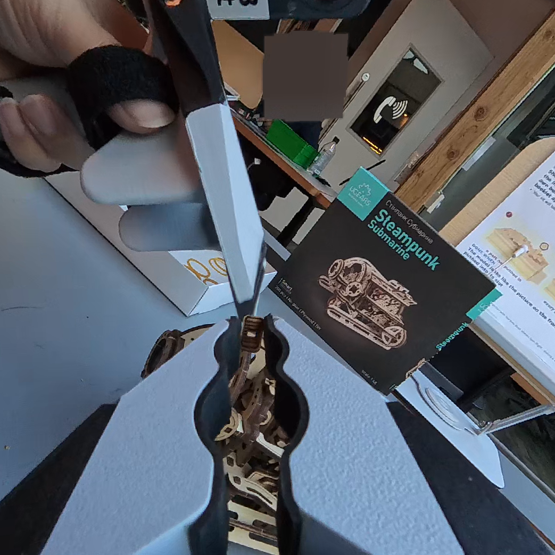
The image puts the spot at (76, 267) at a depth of 12 inches.
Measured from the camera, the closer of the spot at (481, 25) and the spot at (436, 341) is the spot at (436, 341).
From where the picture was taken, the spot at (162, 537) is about 2 inches away.
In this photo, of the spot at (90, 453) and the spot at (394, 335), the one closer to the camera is the spot at (90, 453).
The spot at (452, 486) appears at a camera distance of 3 inches.
